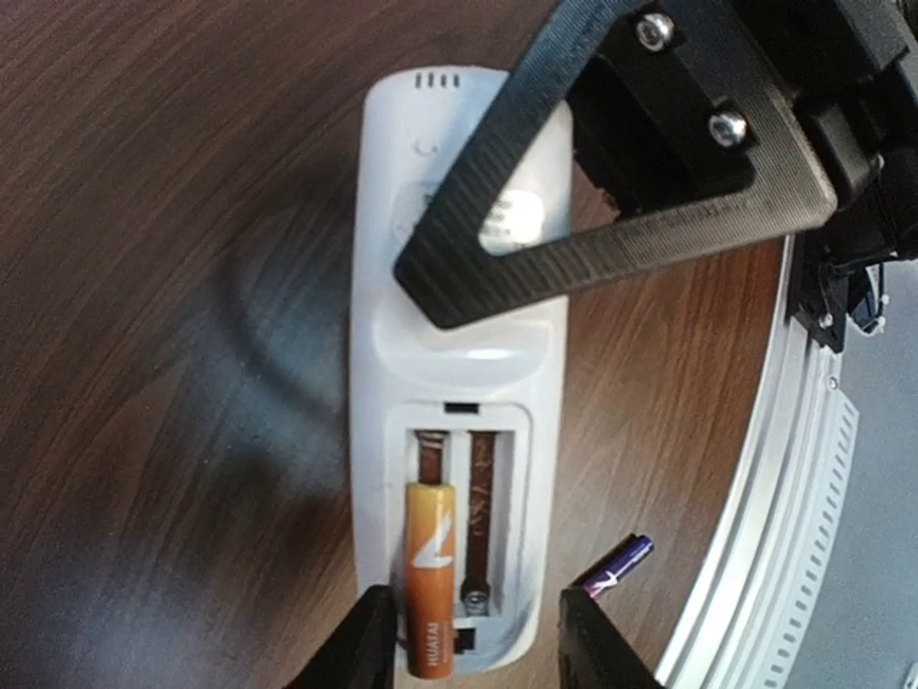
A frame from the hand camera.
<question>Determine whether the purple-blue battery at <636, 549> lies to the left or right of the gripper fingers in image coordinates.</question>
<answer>Right</answer>
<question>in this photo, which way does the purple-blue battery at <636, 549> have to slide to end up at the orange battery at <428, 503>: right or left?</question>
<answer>Left</answer>
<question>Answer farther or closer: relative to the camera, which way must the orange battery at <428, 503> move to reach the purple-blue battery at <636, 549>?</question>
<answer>Farther</answer>
